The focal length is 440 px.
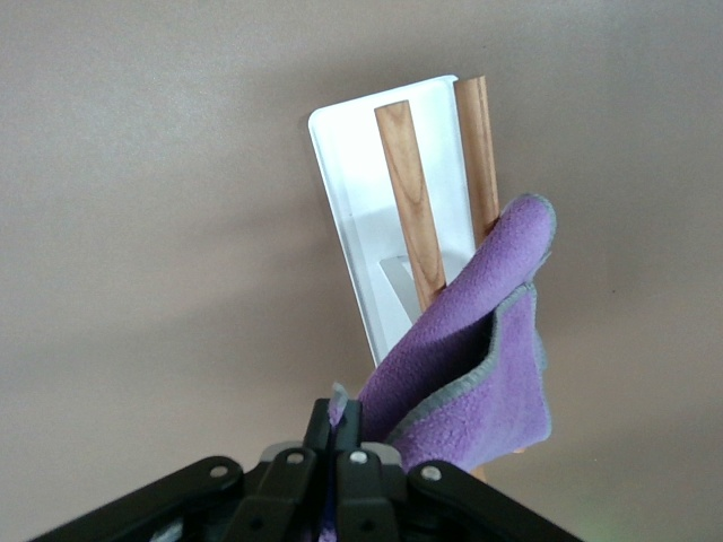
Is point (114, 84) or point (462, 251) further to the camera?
point (462, 251)

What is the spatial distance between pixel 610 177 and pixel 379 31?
20.7 centimetres

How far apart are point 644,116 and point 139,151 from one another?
360 millimetres

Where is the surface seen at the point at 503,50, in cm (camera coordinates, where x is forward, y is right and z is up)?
(29.2, 9.3, 15.2)

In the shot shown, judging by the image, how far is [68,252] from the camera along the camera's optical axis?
30.5 cm

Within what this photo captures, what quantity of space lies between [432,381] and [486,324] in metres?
0.034

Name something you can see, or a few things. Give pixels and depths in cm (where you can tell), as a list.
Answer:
- rods [412, 216]: 19.4 cm
- towel [481, 363]

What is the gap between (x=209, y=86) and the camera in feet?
0.910

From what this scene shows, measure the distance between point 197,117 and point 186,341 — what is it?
0.169m

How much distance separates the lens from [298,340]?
35.7 centimetres

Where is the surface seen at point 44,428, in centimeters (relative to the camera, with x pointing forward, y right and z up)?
(35.6, -26.3, -12.5)

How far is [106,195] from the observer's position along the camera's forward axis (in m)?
0.294

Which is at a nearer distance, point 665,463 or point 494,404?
point 494,404

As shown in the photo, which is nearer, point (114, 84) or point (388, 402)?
point (388, 402)

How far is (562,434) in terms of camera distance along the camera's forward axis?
43.7 centimetres

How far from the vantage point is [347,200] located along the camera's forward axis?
12.33 inches

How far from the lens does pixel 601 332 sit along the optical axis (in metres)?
0.394

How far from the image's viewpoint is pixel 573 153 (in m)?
0.326
